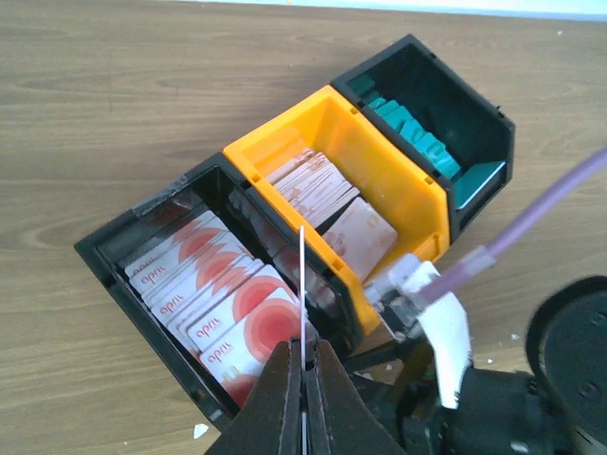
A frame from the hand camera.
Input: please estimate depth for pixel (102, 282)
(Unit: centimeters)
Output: The camera sees pixel (102, 282) at a depth of 23.0 centimeters.
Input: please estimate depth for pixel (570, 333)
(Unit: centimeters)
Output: The camera sees pixel (570, 333) at a depth of 13.6 centimeters.
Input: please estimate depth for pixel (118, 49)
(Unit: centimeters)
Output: The camera sees pixel (118, 49) at a depth of 39.6 centimeters.
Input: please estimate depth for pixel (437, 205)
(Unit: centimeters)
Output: The camera sees pixel (437, 205) at a depth of 30.4 centimeters.
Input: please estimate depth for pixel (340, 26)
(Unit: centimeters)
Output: The camera sees pixel (340, 26) at a depth of 47.7 centimeters.
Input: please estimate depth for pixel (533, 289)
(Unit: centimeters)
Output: The camera sees pixel (533, 289) at a depth of 37.9 centimeters.
